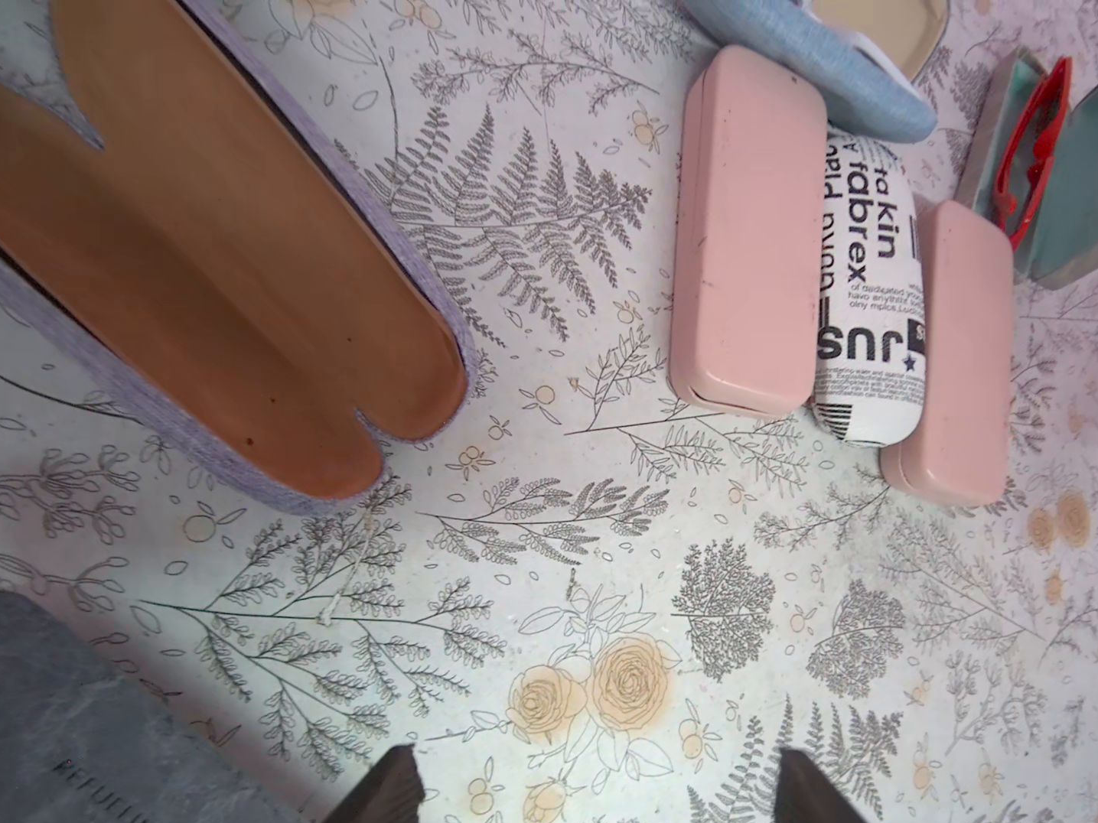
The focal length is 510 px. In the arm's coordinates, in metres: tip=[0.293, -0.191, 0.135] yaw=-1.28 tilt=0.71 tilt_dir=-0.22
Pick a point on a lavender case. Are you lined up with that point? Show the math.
Lavender case: at (171, 262)
Where the gripper would land if lowered straight down: (493, 645)
Gap right in the image ≈ -0.112 m
Gap up in the image ≈ 0.128 m
Image right, in the arm's axes = (cos(yaw), sin(yaw)) = (cos(-1.28), sin(-1.28)) = (0.287, -0.958)
Image up, in the arm's axes = (-sin(yaw), cos(yaw)) = (0.958, 0.287)
Move = gap right × image right + gap up × image up = -0.112 × (0.287, -0.958) + 0.128 × (0.958, 0.287) = (0.090, 0.144) m
New position = tip + move = (0.293, -0.191) + (0.090, 0.144) = (0.383, -0.047) m
Length of the move = √(0.090² + 0.144²) = 0.170 m
Lined up (within 0.02 m)? 0.170 ≥ 0.02, so no
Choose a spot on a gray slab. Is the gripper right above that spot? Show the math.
Gray slab: at (12, 755)
Where the gripper would land if lowered straight down: (493, 645)
Gap right in the image ≈ -0.118 m
Gap up in the image ≈ -0.006 m
Image right, in the arm's axes = (cos(yaw), sin(yaw)) = (cos(-1.28), sin(-1.28)) = (0.287, -0.958)
Image up, in the arm's axes = (-sin(yaw), cos(yaw)) = (0.958, 0.287)
Move = gap right × image right + gap up × image up = -0.118 × (0.287, -0.958) + (-0.006) × (0.958, 0.287) = (-0.040, 0.111) m
New position = tip + move = (0.293, -0.191) + (-0.040, 0.111) = (0.253, -0.080) m
Length of the move = √((-0.040)² + 0.111²) = 0.118 m
Lined up (within 0.02 m)? 0.118 ≥ 0.02, so no
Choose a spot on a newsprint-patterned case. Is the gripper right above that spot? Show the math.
Newsprint-patterned case: at (872, 278)
Where the gripper would land if lowered straight down: (493, 645)
Gap right in the image ≈ 0.182 m
Gap up in the image ≈ 0.165 m
Image right, in the arm's axes = (cos(yaw), sin(yaw)) = (cos(-1.28), sin(-1.28)) = (0.287, -0.958)
Image up, in the arm's axes = (-sin(yaw), cos(yaw)) = (0.958, 0.287)
Move = gap right × image right + gap up × image up = 0.182 × (0.287, -0.958) + 0.165 × (0.958, 0.287) = (0.210, -0.127) m
New position = tip + move = (0.293, -0.191) + (0.210, -0.127) = (0.503, -0.318) m
Length of the move = √(0.210² + (-0.127)²) = 0.245 m
Lined up (within 0.02 m)? 0.245 ≥ 0.02, so no
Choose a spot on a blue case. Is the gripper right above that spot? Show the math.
Blue case: at (832, 73)
Where the gripper would land if lowered straight down: (493, 645)
Gap right in the image ≈ 0.149 m
Gap up in the image ≈ 0.252 m
Image right, in the arm's axes = (cos(yaw), sin(yaw)) = (cos(-1.28), sin(-1.28)) = (0.287, -0.958)
Image up, in the arm's axes = (-sin(yaw), cos(yaw)) = (0.958, 0.287)
Move = gap right × image right + gap up × image up = 0.149 × (0.287, -0.958) + 0.252 × (0.958, 0.287) = (0.284, -0.070) m
New position = tip + move = (0.293, -0.191) + (0.284, -0.070) = (0.577, -0.261) m
Length of the move = √(0.284² + (-0.070)²) = 0.292 m
Lined up (within 0.02 m)? 0.292 ≥ 0.02, so no
